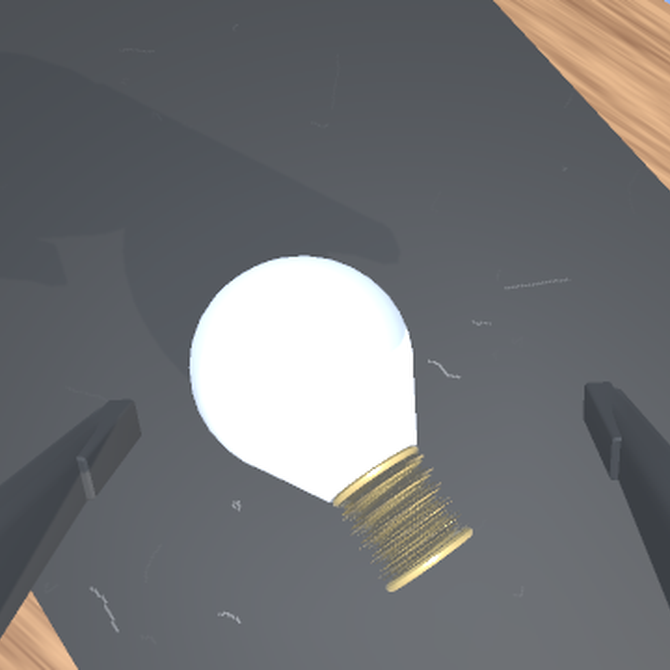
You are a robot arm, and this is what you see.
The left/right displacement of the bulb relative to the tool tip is 9 millimeters left.
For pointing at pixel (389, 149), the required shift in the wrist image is up.
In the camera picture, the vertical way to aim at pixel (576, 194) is up.
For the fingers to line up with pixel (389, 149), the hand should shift 3 millimeters right.
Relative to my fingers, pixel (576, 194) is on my right.
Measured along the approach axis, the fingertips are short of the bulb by 6 millimeters.
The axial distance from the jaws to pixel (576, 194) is 96 millimeters.
